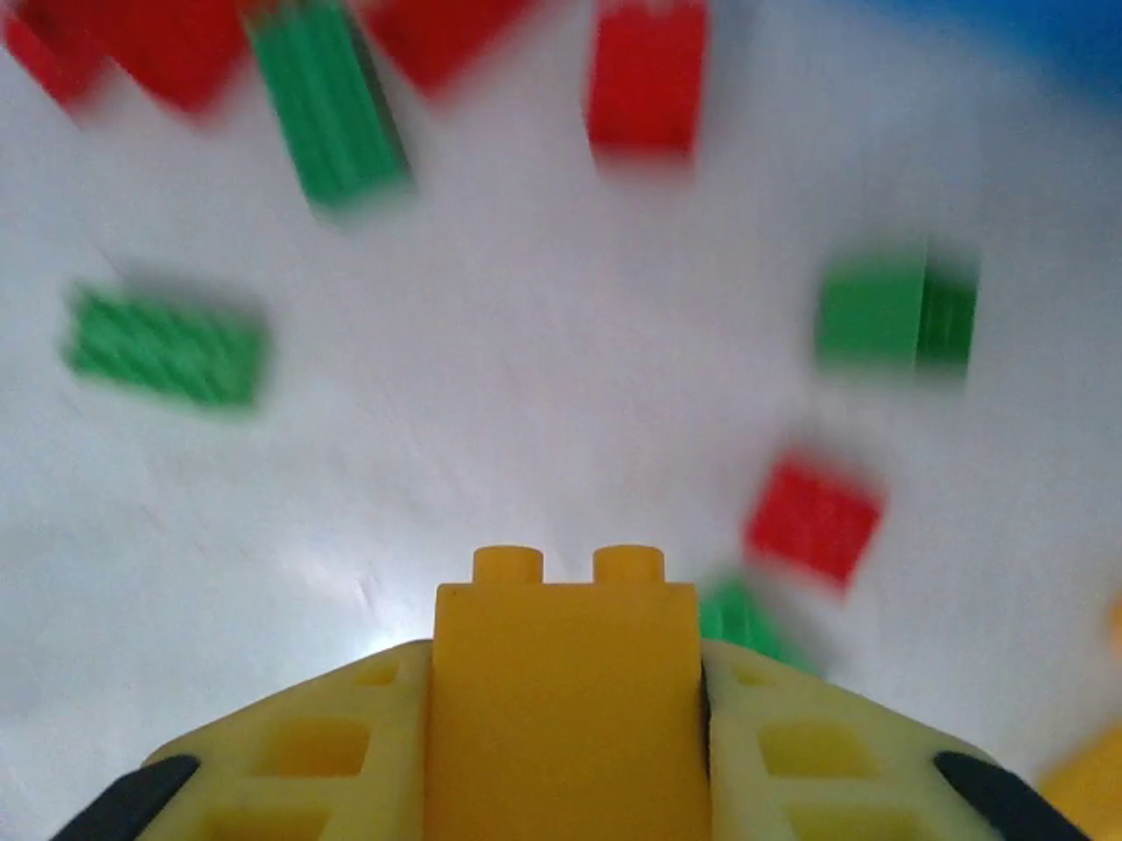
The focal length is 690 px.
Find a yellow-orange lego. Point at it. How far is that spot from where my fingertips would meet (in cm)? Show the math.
Where the fingertips would meet: pixel (563, 682), depth ≈ 9.3 cm
Yellow-orange lego: pixel (561, 701), depth ≈ 7.6 cm
Forward = object depth - fingertip depth = 7.6 - 9.3 = -1.7 cm
Right of the fingertips ≈ 0.0 cm
Down from the fingertips ≈ -0.4 cm
Straight-line distance = √(forward² + right² + down²) = √((-1.7)² + 0.0² + (-0.4)²) = 1.7 cm
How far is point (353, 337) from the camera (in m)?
0.24
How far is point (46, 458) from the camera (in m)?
0.26
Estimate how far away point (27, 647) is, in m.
0.27
